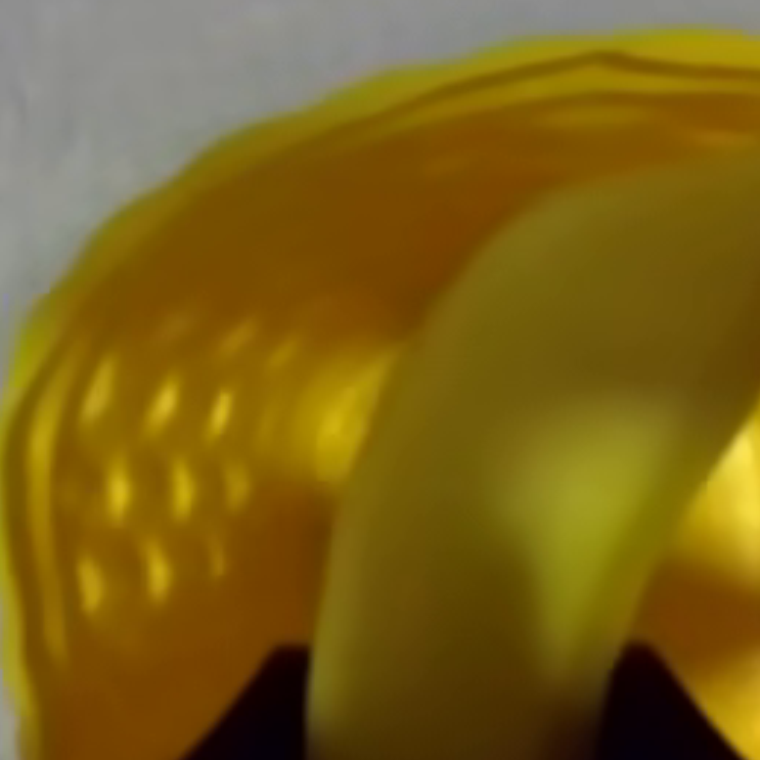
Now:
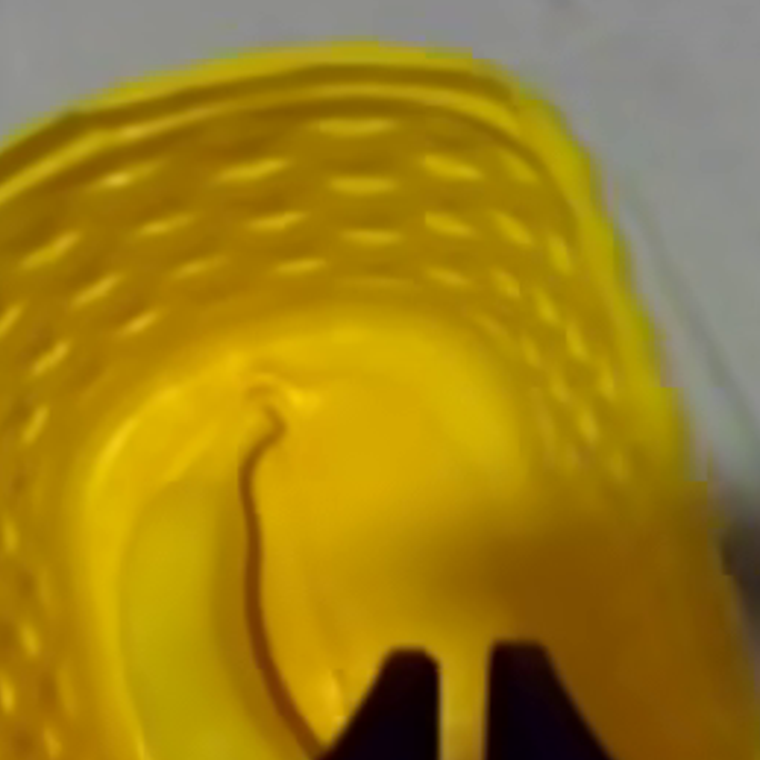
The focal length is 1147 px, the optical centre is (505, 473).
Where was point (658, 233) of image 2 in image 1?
out of view
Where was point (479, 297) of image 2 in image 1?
out of view
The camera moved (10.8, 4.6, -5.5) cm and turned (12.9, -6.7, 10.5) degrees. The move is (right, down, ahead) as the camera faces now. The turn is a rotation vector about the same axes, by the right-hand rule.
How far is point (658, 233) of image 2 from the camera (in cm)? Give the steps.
Same point in image 1: out of view, so can't triangulate
Depth by eye ≈ 31.1 cm
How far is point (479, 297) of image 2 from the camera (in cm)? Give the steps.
Same point in image 1: out of view, so can't triangulate
Depth by eye ≈ 28.2 cm
